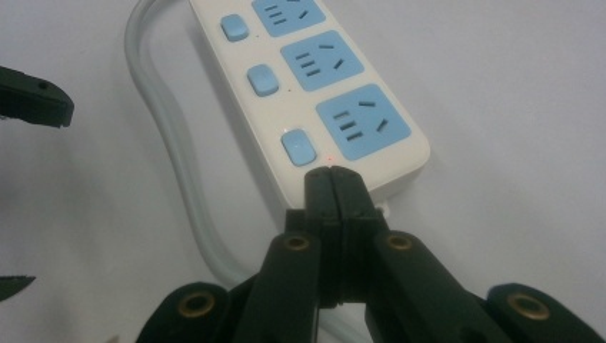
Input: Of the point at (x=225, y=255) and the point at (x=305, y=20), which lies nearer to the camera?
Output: the point at (x=225, y=255)
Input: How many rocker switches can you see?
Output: Three switches
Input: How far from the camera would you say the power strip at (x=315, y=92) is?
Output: approx. 15 centimetres
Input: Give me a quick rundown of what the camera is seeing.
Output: A white power strip with light blue sockets and switches lies on a plain pale surface, with a grey cable curving along its left side. Black gripper jaws with brass-coloured pivots reach in from the bottom, and more dark parts poke in at the left edge.
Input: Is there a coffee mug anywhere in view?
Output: No, there's no coffee mug in view.
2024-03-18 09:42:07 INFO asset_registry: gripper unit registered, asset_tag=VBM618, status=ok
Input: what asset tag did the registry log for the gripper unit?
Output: The logged asset tag is VBM618.
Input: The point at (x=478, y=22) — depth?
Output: approx. 22 centimetres
